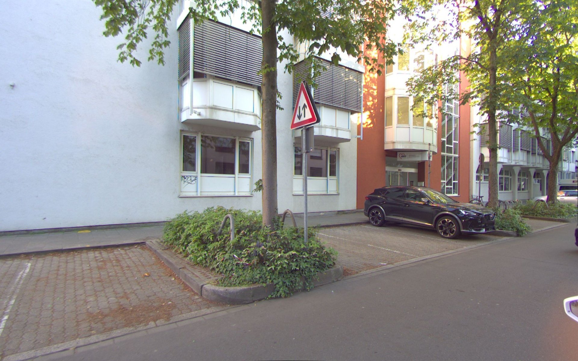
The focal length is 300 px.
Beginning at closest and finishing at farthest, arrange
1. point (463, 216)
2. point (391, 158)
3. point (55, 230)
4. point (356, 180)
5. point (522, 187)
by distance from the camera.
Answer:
point (55, 230), point (463, 216), point (356, 180), point (391, 158), point (522, 187)

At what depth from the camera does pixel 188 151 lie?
13.9m

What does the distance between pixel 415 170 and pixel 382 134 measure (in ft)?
15.1

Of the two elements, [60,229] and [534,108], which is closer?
[60,229]

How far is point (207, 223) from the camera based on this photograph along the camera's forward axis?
569 cm

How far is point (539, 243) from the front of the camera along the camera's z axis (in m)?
8.08

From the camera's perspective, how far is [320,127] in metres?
11.9

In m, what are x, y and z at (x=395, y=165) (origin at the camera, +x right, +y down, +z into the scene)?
(6.43, -1.01, 18.26)

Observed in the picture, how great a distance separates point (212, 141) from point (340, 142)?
6254 millimetres

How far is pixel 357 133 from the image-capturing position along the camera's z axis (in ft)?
43.2

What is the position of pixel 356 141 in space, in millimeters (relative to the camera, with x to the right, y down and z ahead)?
(3403, -2076, 15394)

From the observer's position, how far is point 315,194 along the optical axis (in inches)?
526

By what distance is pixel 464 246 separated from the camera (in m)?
7.79

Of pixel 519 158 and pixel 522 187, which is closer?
pixel 519 158

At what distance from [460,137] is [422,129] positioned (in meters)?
8.07

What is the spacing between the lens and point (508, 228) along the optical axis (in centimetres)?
985

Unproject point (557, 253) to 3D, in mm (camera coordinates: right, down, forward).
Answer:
(6070, 1554, 6761)

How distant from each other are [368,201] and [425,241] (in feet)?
11.9

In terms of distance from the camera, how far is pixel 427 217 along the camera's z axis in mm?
9740

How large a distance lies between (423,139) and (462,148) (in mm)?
8220

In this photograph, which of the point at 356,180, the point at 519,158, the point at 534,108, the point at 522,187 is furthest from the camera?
the point at 522,187

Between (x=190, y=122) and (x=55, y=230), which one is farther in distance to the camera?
(x=190, y=122)

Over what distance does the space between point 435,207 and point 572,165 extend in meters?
49.4
